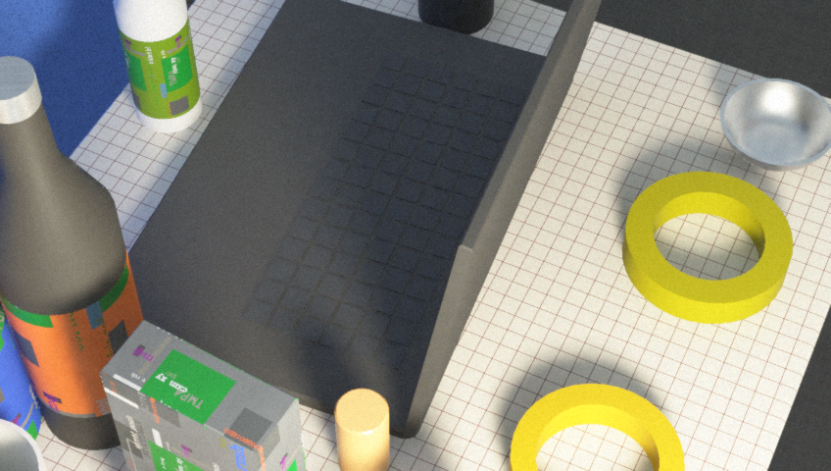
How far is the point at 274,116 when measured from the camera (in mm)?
1139

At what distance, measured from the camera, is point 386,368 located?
1.01 m

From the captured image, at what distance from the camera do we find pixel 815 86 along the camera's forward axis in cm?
228.1

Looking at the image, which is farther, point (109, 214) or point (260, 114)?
point (260, 114)

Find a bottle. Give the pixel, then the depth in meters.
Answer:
[60, 268], 0.834 meters

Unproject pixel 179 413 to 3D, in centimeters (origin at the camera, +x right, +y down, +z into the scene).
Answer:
(-12.0, 9.1, 79.1)

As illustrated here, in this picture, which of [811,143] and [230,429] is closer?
[230,429]

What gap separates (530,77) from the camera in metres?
1.16

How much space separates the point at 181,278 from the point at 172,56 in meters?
0.16

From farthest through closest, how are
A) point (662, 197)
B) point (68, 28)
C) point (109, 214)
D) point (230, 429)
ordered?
1. point (68, 28)
2. point (662, 197)
3. point (109, 214)
4. point (230, 429)

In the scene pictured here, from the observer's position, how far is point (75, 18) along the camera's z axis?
1.32 metres

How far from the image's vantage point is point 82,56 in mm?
1358

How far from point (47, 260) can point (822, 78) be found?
1.68m

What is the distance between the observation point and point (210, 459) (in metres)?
0.81

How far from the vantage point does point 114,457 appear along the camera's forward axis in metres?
0.98

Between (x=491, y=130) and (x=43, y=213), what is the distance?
1.332 feet

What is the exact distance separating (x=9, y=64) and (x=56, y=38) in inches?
21.66

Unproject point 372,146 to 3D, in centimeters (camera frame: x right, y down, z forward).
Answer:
(-3.1, -6.4, 112.1)
